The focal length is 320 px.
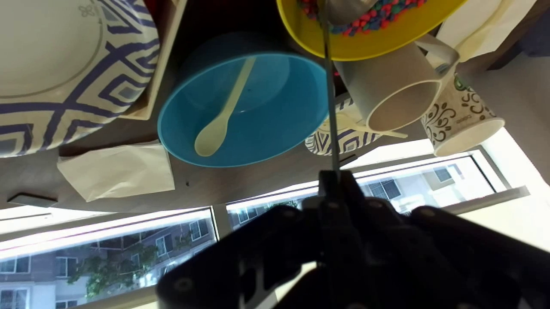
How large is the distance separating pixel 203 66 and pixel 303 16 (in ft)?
0.288

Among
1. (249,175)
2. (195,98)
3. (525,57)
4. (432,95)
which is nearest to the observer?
(432,95)

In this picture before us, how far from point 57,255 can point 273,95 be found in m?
0.962

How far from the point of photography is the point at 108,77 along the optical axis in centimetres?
23.8

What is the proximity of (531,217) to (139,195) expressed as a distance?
142.3cm

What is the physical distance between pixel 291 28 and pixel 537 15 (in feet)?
1.261

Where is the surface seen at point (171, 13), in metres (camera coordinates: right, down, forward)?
(-0.067, -0.090, 0.198)

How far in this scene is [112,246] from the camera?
3.309 feet

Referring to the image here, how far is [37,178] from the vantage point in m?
0.397

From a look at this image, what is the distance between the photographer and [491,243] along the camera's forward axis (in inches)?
4.05

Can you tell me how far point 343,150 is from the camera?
51.4cm

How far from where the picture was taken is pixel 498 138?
4.537ft

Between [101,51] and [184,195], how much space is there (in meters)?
0.363

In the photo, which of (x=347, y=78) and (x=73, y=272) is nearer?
(x=347, y=78)

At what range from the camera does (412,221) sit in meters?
0.120

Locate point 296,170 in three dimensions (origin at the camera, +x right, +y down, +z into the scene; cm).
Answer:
(3.7, 2.9, 61.2)

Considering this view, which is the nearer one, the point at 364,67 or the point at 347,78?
the point at 364,67

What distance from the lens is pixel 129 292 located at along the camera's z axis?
2.640 feet

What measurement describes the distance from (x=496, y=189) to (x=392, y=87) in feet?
4.578

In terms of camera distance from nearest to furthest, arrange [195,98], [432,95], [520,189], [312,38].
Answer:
[312,38]
[432,95]
[195,98]
[520,189]

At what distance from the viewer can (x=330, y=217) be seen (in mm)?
116

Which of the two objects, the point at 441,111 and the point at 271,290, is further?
the point at 441,111

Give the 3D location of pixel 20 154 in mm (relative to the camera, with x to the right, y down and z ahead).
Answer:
(-178, -1, 219)
